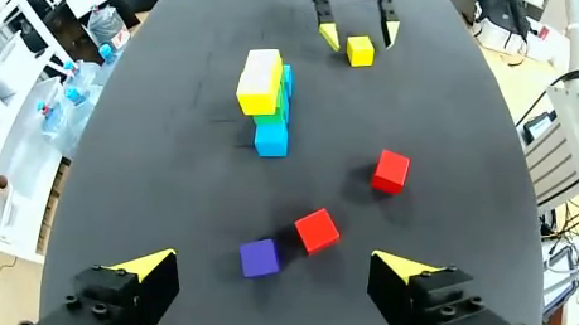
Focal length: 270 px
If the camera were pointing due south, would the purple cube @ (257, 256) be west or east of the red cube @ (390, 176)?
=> East.
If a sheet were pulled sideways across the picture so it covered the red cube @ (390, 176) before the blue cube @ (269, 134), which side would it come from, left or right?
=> Right.
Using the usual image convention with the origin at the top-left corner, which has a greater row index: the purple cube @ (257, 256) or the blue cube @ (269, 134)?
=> The purple cube.
